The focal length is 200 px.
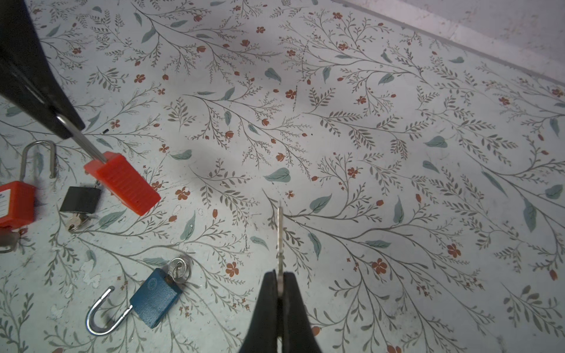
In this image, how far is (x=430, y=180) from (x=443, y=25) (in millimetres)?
303

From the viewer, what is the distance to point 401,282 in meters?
0.216

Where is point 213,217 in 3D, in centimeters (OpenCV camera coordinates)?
(-8.0, 5.3, 23.6)

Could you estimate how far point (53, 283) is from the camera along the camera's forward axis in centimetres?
21.0

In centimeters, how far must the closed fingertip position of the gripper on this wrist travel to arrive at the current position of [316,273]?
14.1

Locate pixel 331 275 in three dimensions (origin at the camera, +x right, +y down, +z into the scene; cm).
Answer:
(5.5, 10.8, 21.7)

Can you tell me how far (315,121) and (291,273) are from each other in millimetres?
231

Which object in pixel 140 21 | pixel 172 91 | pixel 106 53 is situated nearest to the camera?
pixel 172 91

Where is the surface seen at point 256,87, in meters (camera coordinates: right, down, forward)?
(-0.037, -0.120, 0.305)

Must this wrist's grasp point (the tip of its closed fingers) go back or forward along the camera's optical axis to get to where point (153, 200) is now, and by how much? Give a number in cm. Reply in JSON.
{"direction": "forward", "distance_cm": 6.9}

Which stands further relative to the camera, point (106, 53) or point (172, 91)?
point (106, 53)

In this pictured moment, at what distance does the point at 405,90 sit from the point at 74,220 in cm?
47.0

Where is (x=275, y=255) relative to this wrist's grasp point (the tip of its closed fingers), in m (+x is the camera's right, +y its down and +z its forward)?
(-0.004, 0.040, 0.130)

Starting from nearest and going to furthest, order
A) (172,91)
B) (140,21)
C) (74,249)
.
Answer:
(74,249), (172,91), (140,21)

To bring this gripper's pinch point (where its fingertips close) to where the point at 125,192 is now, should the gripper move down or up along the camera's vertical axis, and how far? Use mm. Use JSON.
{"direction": "up", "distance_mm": 35}

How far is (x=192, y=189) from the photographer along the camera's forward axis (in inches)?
9.75

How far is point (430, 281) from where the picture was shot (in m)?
0.217

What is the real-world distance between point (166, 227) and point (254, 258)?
4.31 inches

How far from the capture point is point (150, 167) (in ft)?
0.842

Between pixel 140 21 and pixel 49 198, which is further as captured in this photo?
pixel 140 21

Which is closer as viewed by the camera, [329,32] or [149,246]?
[149,246]

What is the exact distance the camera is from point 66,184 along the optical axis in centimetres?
24.7

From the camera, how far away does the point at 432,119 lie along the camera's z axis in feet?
0.956

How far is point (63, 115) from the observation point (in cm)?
12.4

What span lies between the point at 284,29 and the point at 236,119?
0.193 metres

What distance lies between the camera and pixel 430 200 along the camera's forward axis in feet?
0.815

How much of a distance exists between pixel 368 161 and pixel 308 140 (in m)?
0.085
